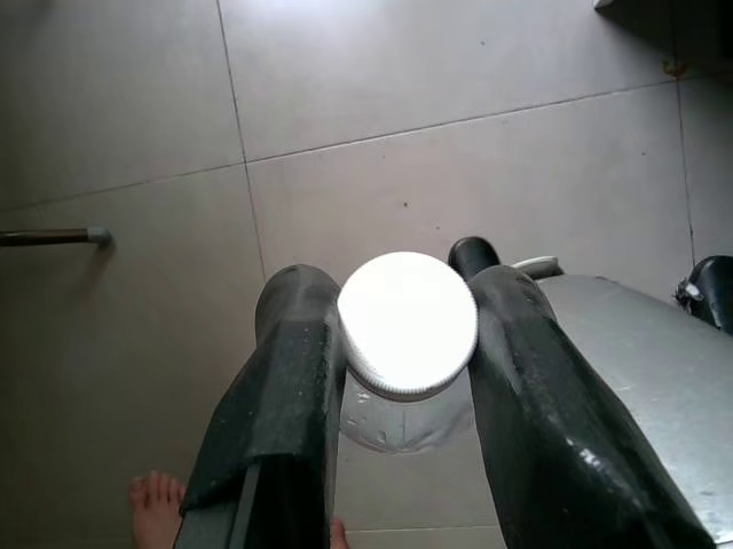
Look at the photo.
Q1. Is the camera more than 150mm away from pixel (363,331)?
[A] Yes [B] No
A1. B

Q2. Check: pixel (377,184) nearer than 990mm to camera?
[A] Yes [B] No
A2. A

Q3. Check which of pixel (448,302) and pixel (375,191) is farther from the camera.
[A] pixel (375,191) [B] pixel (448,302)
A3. A

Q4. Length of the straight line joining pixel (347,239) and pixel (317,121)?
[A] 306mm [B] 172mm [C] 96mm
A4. B

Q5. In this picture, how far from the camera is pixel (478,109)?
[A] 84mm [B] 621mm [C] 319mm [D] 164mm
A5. B

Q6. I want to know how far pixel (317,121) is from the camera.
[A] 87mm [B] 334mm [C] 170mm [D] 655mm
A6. D

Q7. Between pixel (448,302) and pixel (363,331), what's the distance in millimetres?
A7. 17mm

